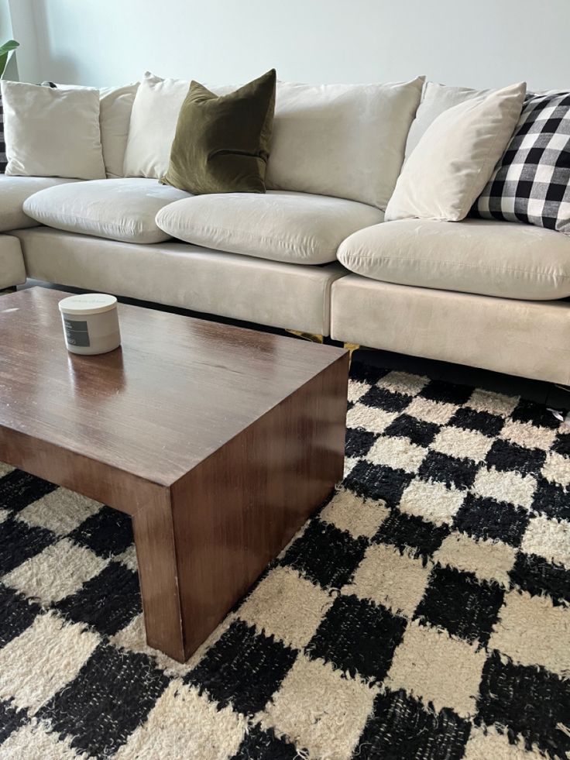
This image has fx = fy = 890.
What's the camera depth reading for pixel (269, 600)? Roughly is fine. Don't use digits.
six feet
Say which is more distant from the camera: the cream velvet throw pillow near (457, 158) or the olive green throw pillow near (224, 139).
the olive green throw pillow
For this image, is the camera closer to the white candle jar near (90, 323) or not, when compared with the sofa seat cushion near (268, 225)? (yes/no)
yes
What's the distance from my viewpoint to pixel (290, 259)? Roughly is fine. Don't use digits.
eight feet
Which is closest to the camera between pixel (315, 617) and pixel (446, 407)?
pixel (315, 617)
